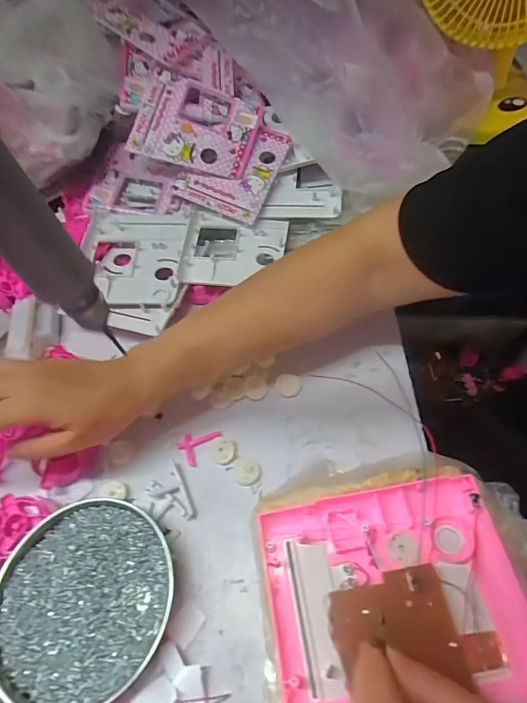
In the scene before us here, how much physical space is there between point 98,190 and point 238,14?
26.3 centimetres

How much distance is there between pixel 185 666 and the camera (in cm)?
29.5

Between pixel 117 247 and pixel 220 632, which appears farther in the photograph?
pixel 117 247

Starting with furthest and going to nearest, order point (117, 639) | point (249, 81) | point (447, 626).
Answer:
point (249, 81) > point (117, 639) > point (447, 626)

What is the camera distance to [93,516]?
1.126ft

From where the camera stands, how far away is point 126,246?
20.06 inches

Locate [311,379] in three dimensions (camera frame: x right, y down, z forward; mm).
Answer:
(48, 27, 416)

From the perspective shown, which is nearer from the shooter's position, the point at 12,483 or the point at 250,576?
the point at 250,576

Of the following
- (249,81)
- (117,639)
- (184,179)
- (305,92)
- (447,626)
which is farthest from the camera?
(249,81)

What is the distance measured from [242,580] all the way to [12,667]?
169 millimetres

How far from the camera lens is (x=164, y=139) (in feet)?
1.687

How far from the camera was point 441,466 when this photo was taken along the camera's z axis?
324 millimetres

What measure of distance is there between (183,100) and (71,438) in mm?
441

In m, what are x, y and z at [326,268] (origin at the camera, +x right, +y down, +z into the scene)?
(0.052, -0.067, 0.343)

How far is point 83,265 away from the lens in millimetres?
235

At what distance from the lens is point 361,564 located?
0.298 meters

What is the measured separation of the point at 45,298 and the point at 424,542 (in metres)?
0.296

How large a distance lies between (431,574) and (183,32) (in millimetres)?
662

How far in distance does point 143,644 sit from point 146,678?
2.0 centimetres

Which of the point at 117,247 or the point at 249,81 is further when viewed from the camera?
the point at 249,81

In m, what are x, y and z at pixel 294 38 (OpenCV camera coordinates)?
(0.033, -0.335, 0.451)

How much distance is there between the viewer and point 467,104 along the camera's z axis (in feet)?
1.780

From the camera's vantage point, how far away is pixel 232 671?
11.68 inches
